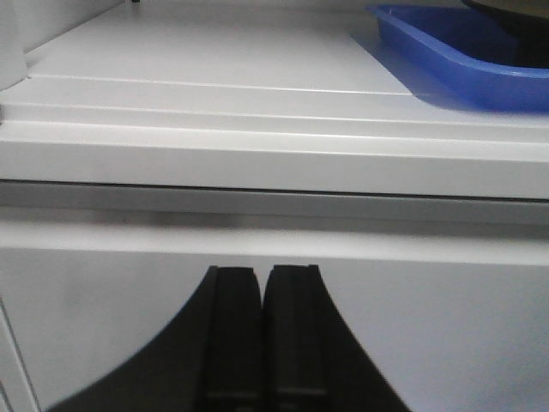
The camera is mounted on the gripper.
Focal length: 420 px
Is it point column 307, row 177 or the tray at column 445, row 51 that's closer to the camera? Point column 307, row 177
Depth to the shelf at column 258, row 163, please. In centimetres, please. Approximately 20.6 cm
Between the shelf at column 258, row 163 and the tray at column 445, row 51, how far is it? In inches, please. Approximately 6.1 in
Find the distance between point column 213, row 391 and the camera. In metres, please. Approximately 0.070 m
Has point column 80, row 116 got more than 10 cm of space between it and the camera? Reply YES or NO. YES
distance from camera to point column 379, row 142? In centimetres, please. Approximately 21.4 cm
